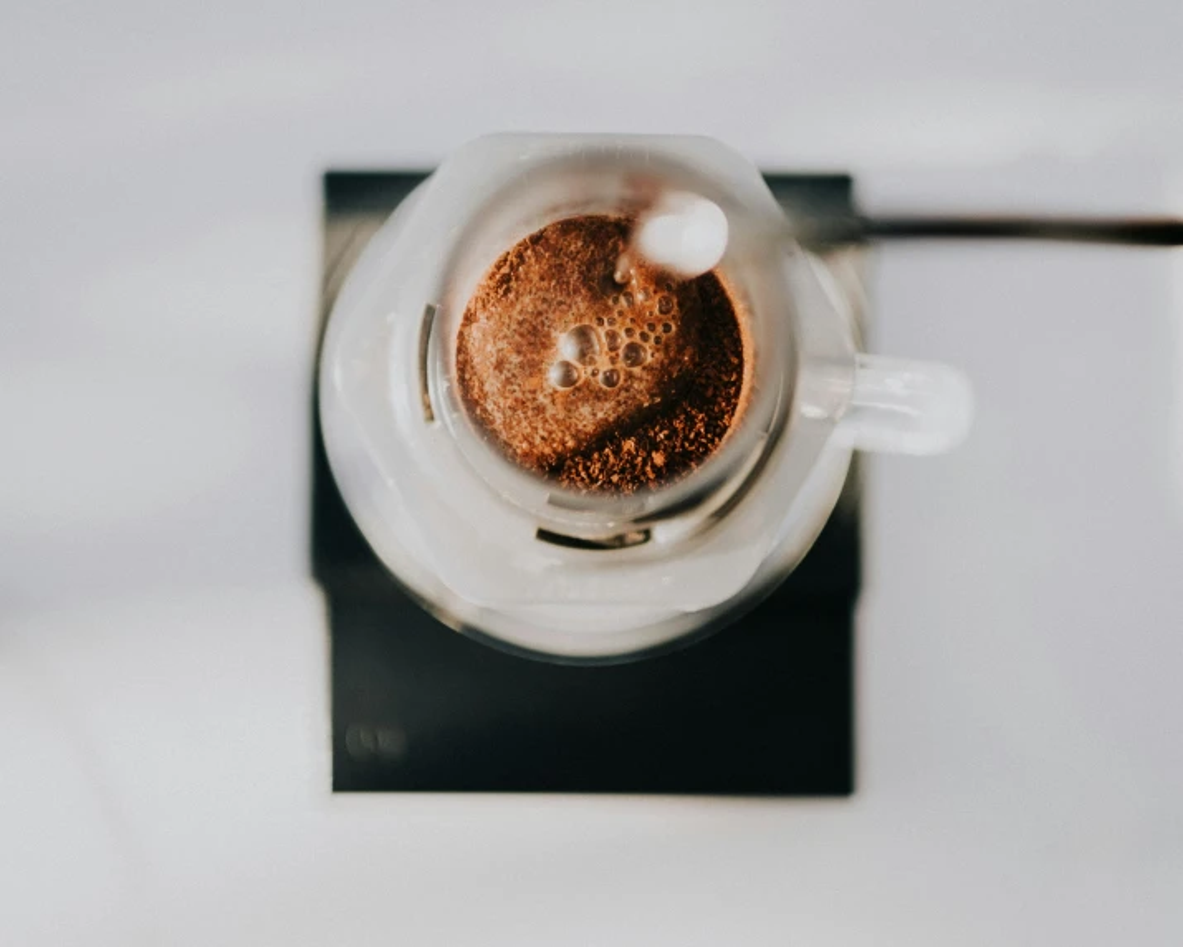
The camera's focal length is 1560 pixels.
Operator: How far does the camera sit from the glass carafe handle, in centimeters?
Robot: 36 cm.
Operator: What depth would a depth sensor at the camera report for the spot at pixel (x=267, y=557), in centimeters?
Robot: About 36 cm.
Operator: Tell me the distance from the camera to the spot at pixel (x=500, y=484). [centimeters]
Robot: 34 cm, roughly.
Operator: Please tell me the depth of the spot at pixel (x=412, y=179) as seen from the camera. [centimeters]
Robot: I'd say 36 cm.
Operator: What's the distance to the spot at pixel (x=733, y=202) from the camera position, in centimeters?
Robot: 33 cm, roughly.
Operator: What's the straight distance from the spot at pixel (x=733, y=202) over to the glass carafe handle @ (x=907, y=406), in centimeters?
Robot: Best guess: 7 cm.
